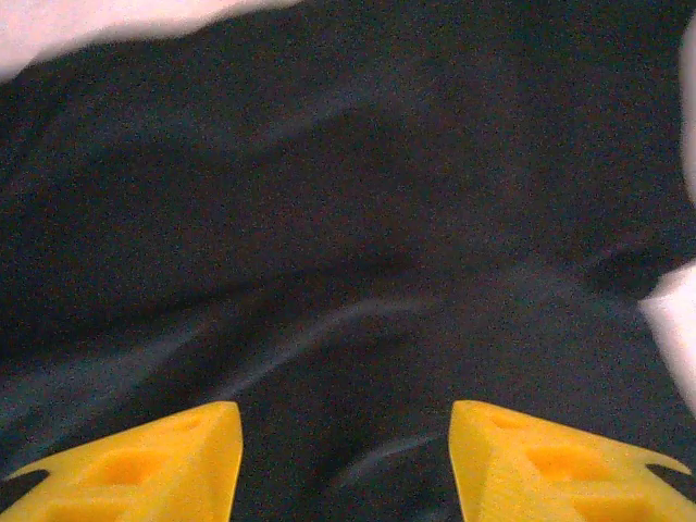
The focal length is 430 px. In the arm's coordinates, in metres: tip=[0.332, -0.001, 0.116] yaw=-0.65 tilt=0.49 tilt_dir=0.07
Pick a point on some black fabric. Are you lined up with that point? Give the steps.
Black fabric: at (342, 218)
Going straight down, the gripper lands at: (258, 316)
Error right in the picture ≈ 0.038 m
Error up in the picture ≈ 0.041 m
Picture right, in the arm's axes = (cos(yaw), sin(yaw)) = (cos(-0.65), sin(-0.65)) = (0.796, -0.605)
Picture up, in the arm's axes = (-sin(yaw), cos(yaw)) = (0.605, 0.796)
Move = error right × picture right + error up × picture up = 0.038 × (0.796, -0.605) + 0.041 × (0.605, 0.796) = (0.055, 0.010) m
Goal = tip + move = (0.332, -0.001) + (0.055, 0.010) = (0.387, 0.009) m
Distance to move = √(0.055² + 0.010²) = 0.056 m
Lined up (within 0.02 m)? 0.056 ≥ 0.02, so no
